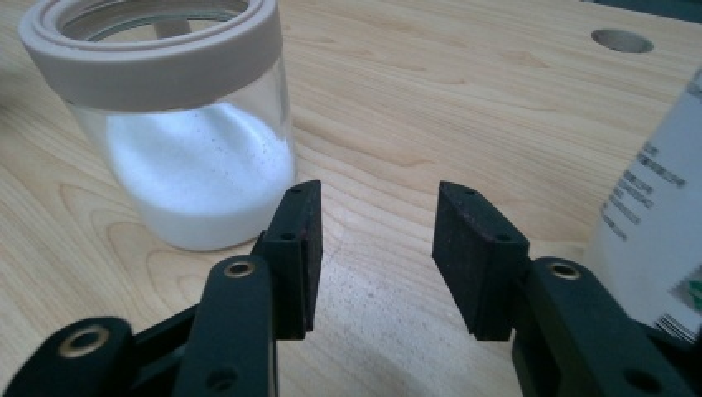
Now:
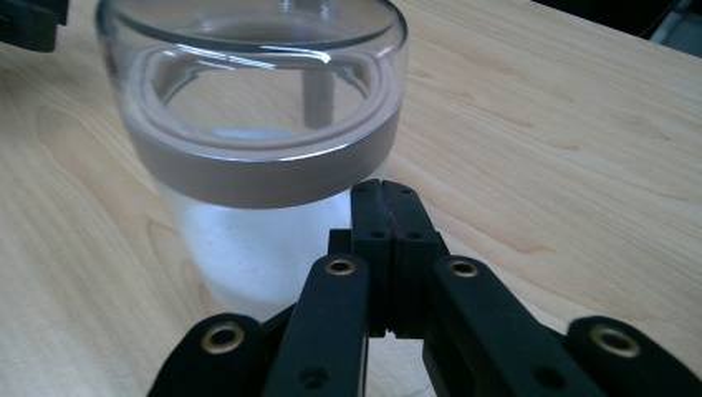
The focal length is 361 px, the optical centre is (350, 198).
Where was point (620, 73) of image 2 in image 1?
[510, 20]
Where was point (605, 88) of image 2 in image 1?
[495, 33]
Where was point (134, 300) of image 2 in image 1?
[45, 245]
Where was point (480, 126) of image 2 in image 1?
[377, 75]
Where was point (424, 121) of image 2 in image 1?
[324, 77]
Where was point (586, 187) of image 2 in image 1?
[469, 111]
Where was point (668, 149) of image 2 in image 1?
[545, 74]
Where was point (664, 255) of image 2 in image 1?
[532, 154]
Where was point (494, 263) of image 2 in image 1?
[378, 178]
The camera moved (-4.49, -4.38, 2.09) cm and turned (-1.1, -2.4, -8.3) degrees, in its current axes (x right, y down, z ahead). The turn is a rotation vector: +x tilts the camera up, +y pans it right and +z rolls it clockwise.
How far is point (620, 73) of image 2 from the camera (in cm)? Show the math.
Match in image 1: (510, 20)
Lens distortion: small
Without the rotation = (510, 20) rotated by (1.1, 2.4, 8.3) degrees = (556, 34)
Shift in x = 556 - 620 = -64 px
Pixels from centre = 556 - 350 = 206 px
Depth = (focal length * move right - pixels from centre * move ahead) / shift = (361 * (-4.49) - 206 * 2.09) / (-64) = (-1620.89 - 430.54) / (-64) = -2051.43 / (-64) = 32.1 cm
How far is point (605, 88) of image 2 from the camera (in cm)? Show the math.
Match in image 1: (495, 33)
Lens distortion: small
Without the rotation = (495, 33) rotated by (1.1, 2.4, 8.3) degrees = (538, 46)
Shift in x = 538 - 605 = -67 px
Pixels from centre = 538 - 350 = 188 px
Depth = (focal length * move right - pixels from centre * move ahead) / shift = (361 * (-4.49) - 188 * 2.09) / (-67) = (-1620.89 - 392.92) / (-67) = -2013.81 / (-67) = 30.1 cm
